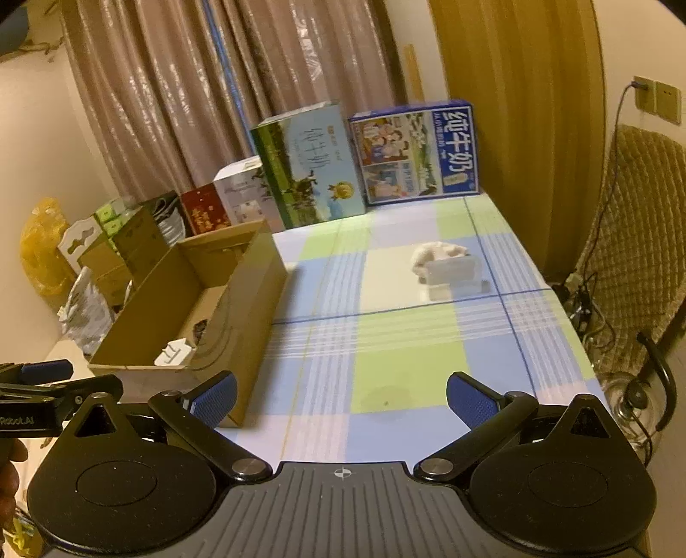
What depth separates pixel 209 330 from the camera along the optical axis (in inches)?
13.47

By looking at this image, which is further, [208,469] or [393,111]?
[393,111]

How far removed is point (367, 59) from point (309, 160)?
1.00 meters

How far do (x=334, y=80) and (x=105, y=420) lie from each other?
5.231ft

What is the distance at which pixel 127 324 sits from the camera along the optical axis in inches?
17.07

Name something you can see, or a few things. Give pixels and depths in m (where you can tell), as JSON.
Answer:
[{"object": "small clear plastic case", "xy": [455, 277]}, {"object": "bench", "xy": [412, 378], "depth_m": 0.380}]

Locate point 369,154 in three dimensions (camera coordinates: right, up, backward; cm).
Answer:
(6.1, 32.3, -67.6)

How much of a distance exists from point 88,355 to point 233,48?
1521mm

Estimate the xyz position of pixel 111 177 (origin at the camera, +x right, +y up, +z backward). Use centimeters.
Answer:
(-150.9, 77.5, -158.7)

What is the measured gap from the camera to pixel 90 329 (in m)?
1.00

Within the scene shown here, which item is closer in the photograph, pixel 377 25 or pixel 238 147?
pixel 377 25

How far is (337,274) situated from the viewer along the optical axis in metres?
0.59

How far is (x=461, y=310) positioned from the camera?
1.458 ft

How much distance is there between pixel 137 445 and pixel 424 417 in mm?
328

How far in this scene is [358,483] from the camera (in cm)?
5.2

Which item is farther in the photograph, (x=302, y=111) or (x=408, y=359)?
(x=302, y=111)

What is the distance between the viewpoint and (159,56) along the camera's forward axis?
44.12 inches

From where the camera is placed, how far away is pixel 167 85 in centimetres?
123.2
